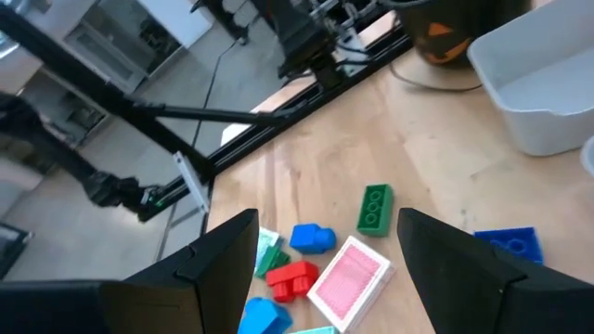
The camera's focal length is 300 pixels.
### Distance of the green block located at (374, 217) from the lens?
The depth is 36.6 centimeters.

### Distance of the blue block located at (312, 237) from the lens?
The depth is 39.1 centimeters.

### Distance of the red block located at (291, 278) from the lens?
The depth is 37.8 centimeters.

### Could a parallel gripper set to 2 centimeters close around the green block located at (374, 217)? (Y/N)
N

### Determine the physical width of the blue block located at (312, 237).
Just about 3.9 centimeters.

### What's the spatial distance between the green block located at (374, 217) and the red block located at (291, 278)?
Around 12.9 centimeters.

